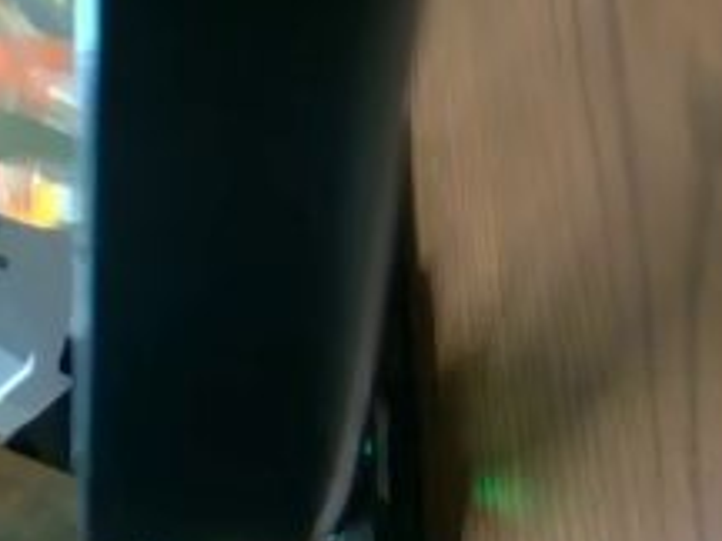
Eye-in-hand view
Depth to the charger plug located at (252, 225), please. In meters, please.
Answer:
Around 0.066 m.
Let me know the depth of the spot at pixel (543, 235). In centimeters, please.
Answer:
44.9 cm or so.
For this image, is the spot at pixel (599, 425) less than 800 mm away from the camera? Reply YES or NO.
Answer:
YES
